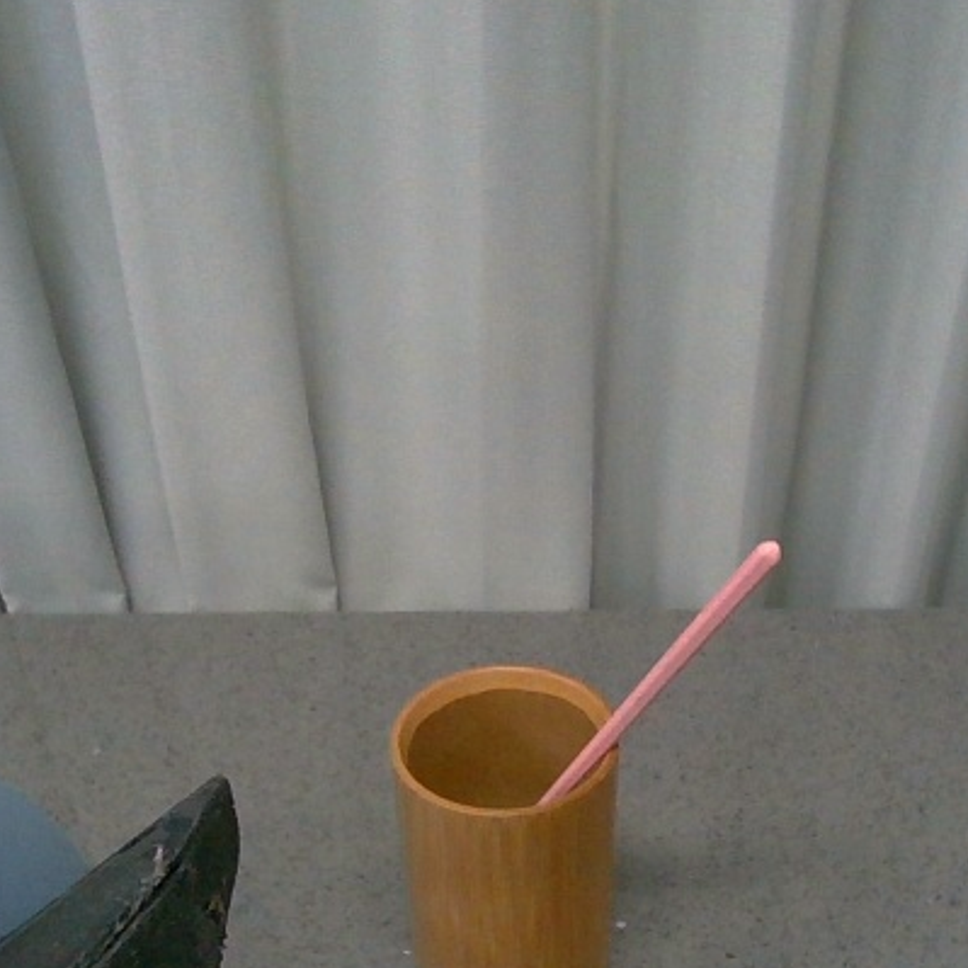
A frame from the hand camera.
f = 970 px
Relative to the holder near <505, 891>, the gripper is on the right.
In image terms, the vertical direction the chopstick near <673, 663> must move to reach the holder near <505, 891> is down.
In the photo, the chopstick near <673, 663> appears, relative to the holder near <505, 891>, more to the right.
